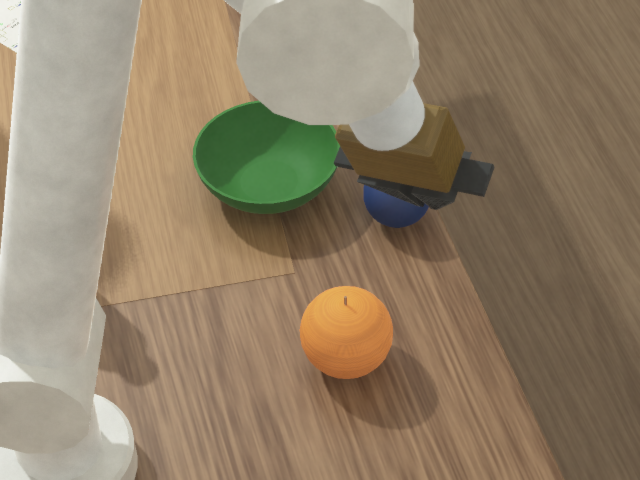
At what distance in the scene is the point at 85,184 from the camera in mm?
1067

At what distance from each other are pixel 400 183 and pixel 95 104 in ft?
0.692

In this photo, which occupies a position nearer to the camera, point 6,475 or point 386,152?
point 386,152

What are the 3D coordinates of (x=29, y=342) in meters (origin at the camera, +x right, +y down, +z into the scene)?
(-0.218, 0.077, 1.188)

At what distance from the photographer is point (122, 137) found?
1653 millimetres

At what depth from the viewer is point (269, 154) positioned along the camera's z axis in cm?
162.3

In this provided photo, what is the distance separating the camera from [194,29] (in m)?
1.768

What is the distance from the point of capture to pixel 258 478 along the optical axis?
4.472ft

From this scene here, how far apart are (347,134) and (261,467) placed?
0.445m

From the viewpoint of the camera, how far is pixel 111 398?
1.426 m

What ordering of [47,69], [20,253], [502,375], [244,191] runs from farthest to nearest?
[244,191], [502,375], [20,253], [47,69]

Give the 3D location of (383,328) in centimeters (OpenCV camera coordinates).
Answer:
(5.6, 7.8, 139.4)

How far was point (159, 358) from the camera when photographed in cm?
145.5

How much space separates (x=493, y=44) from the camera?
3068mm

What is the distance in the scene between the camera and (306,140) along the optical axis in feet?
5.300

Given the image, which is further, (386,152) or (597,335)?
(597,335)

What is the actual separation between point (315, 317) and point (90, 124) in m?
0.421

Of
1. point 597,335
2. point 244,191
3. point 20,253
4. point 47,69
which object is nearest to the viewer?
point 47,69

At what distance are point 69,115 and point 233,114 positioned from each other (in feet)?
1.983

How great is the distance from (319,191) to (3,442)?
43.2cm

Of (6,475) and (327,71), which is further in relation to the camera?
(6,475)

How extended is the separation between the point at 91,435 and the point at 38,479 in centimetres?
6.2

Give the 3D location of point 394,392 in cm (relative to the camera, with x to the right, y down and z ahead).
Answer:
(6.7, 13.7, 142.1)
